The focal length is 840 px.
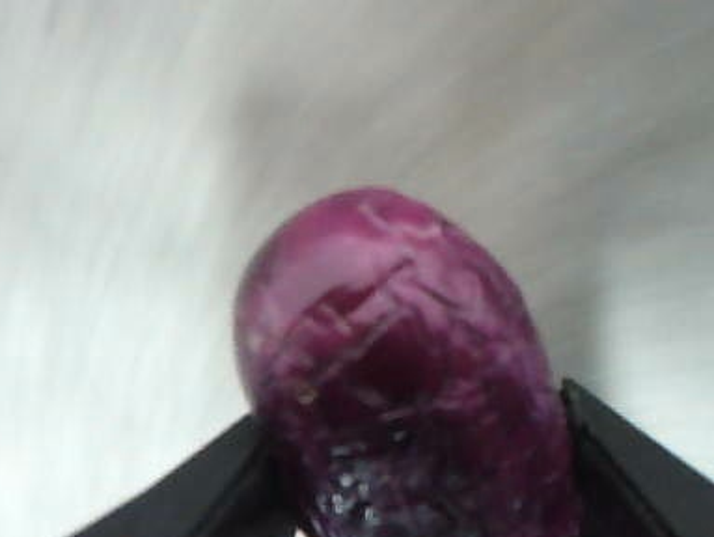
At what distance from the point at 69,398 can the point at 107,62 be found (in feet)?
0.209

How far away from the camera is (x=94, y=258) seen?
0.536 feet

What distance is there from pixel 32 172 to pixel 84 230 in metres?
0.014

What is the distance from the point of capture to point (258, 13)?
0.153 metres

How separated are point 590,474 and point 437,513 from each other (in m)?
0.022

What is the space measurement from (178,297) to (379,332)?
0.080 meters

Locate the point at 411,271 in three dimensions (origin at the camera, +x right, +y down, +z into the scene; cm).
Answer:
(0.6, 0.0, 9.5)

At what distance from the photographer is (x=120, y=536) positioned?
0.089m

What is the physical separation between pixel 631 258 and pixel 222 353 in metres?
0.081

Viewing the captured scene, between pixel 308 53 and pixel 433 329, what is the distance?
0.256ft

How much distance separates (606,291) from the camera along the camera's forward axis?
161 millimetres

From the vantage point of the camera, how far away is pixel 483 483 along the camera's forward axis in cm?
10.1

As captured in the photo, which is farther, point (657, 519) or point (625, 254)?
point (625, 254)

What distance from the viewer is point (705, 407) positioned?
0.544 feet

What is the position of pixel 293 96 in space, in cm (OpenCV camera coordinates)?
(-1.2, -3.2, 15.6)

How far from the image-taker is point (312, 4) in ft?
0.500

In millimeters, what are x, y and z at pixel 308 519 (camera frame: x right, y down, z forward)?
(-6, 31, 109)

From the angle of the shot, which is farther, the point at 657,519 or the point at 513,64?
the point at 513,64

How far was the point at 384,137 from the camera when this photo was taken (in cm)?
15.7

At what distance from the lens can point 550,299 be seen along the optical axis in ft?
0.532

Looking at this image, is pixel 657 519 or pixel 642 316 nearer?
pixel 657 519
